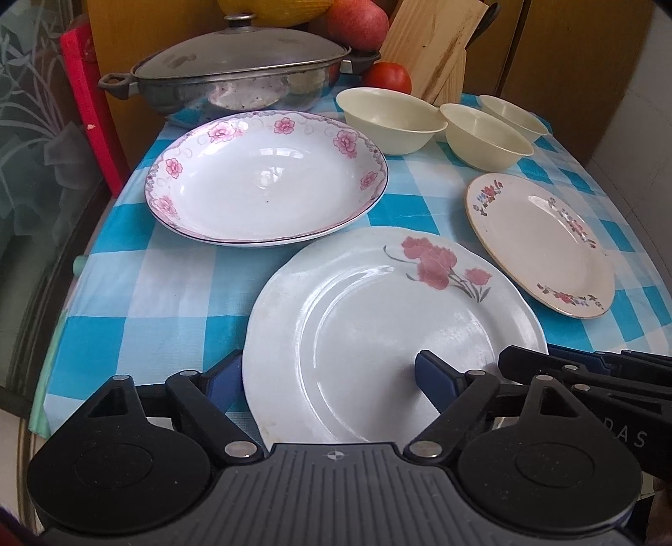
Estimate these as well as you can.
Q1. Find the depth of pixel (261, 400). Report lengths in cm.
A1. Looks like 13.3 centimeters.

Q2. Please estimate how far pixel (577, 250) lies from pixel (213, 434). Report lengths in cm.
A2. They're about 33.7 centimeters apart.

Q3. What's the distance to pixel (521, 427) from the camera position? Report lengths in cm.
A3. Its depth is about 6.1 centimeters.

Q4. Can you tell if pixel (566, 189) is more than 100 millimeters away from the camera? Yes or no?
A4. Yes

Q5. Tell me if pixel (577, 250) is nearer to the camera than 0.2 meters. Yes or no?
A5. No

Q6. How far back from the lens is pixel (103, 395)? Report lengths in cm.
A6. Estimated at 7.2 centimeters.

